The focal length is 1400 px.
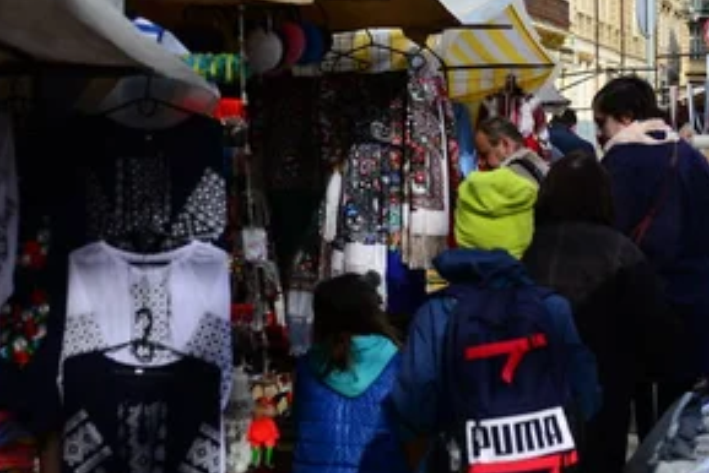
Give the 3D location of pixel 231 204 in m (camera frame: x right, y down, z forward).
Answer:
(-0.49, -0.13, 5.77)

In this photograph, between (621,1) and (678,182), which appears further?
(621,1)

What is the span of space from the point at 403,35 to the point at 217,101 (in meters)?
2.63

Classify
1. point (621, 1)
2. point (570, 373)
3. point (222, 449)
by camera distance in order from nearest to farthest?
point (570, 373) < point (222, 449) < point (621, 1)

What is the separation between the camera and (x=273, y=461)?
19.3ft

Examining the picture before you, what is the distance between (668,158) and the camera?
6305 millimetres

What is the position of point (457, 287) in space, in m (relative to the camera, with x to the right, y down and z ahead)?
(0.32, 0.16, 4.40)

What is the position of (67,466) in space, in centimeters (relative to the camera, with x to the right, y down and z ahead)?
(-100, 80, 510)

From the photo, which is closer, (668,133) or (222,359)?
(222,359)

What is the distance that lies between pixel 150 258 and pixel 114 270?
13 cm

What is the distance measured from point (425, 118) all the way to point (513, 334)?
9.40 ft

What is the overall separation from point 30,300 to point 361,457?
1.33 m

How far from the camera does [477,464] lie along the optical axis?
4.18m

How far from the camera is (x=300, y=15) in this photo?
640 cm

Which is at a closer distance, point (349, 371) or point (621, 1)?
point (349, 371)

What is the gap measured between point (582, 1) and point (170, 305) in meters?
42.7

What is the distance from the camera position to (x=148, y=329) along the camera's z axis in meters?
5.08

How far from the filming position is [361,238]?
22.1 feet

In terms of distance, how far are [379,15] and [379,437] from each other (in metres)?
2.44

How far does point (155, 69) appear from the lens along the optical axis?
169 inches

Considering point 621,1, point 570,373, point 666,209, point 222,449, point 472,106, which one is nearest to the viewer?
point 570,373

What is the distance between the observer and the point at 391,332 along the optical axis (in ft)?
17.0

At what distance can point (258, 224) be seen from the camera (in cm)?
599
